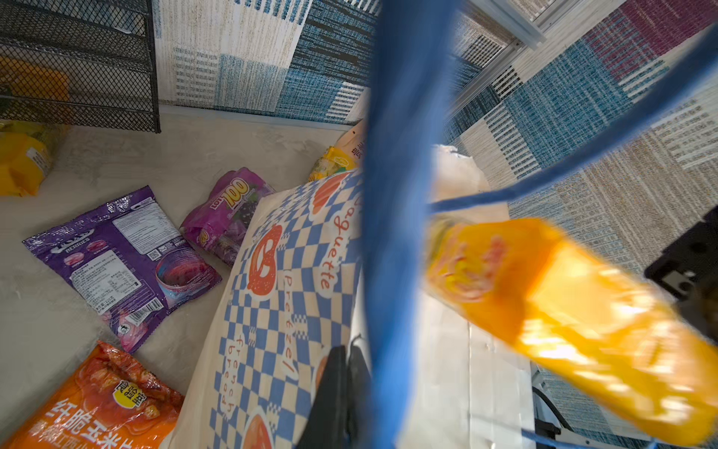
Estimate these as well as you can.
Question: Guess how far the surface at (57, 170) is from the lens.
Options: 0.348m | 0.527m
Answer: 0.348m

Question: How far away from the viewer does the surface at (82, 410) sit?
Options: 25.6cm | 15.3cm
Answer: 25.6cm

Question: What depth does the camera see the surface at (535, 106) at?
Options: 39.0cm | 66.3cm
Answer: 66.3cm

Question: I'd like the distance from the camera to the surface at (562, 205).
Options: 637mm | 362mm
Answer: 637mm

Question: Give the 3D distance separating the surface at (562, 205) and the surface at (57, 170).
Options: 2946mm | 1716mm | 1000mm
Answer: 1000mm

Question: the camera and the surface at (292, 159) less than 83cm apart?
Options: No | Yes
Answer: Yes

